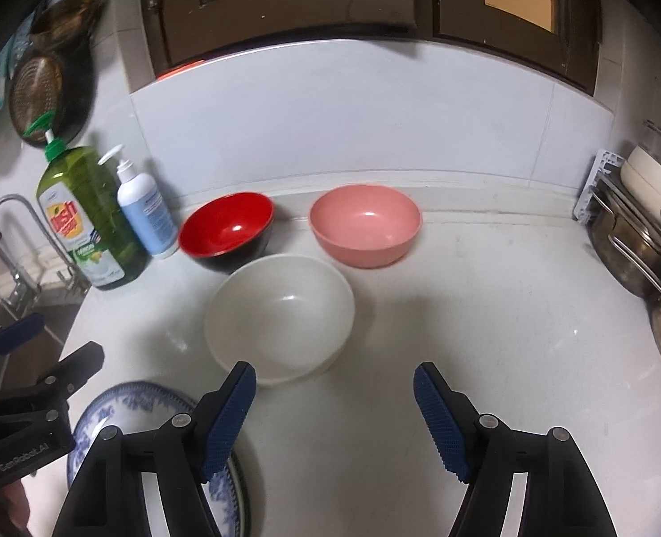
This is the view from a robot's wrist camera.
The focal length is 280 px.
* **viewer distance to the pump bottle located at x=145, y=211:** 30.0 cm
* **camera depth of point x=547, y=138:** 29.3 cm
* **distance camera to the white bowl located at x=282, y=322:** 27.3 cm
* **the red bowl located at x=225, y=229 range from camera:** 34.5 cm
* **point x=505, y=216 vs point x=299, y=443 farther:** Point x=505, y=216
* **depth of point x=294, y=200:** 37.3 cm
